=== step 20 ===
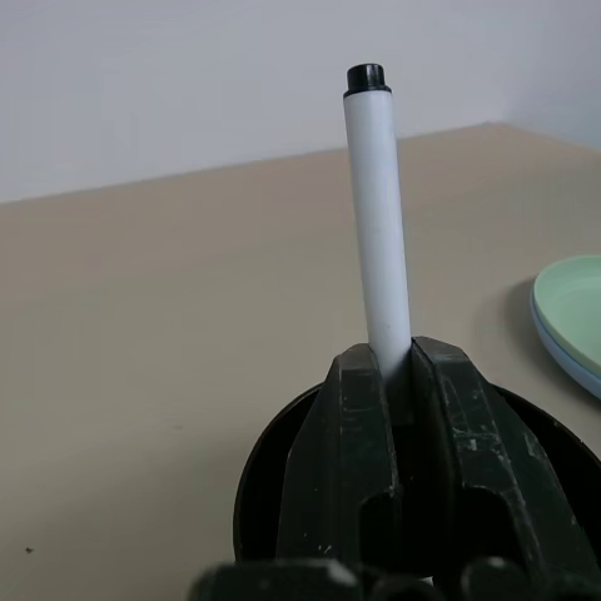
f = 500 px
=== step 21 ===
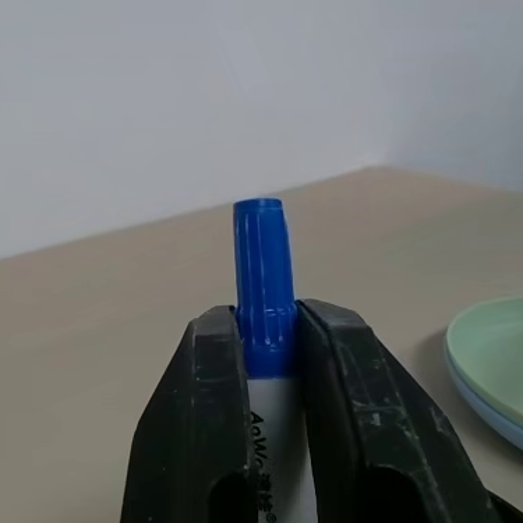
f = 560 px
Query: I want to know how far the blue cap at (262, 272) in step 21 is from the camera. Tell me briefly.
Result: About 3.8 inches from the camera.
